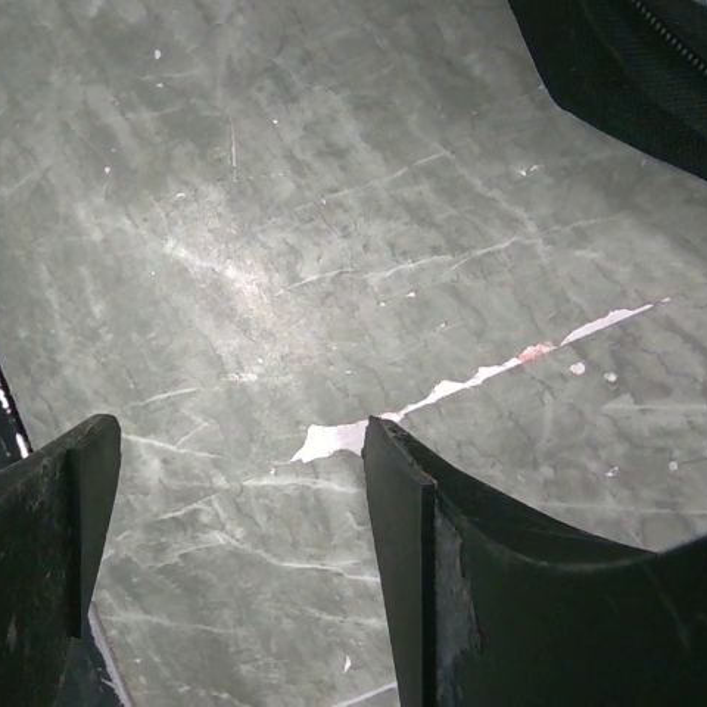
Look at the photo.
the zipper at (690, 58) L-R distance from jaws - 9.8 cm to the right
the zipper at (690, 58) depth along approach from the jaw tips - 5.7 cm
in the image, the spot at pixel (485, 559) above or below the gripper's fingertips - below
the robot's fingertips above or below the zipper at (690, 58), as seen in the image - below
